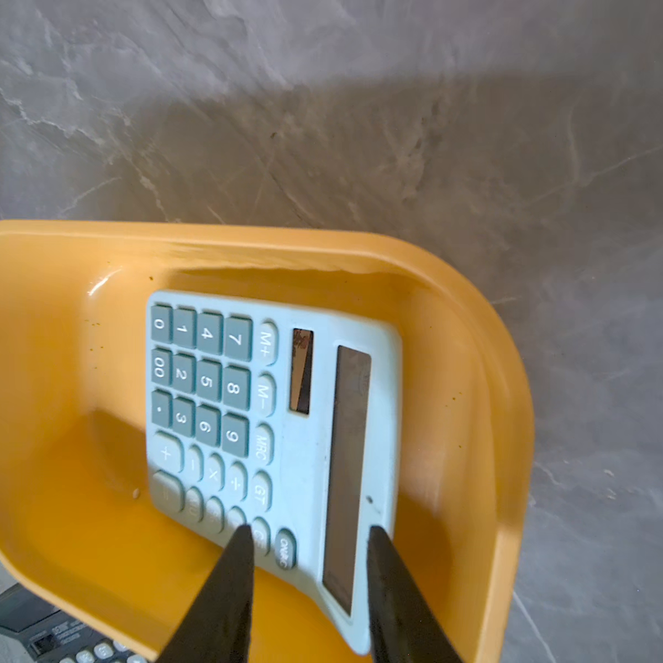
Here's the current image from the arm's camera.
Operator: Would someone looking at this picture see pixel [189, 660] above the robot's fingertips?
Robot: no
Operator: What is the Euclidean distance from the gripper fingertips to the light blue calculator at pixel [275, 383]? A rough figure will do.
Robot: 7 centimeters
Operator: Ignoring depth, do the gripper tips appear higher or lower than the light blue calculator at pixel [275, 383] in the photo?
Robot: lower
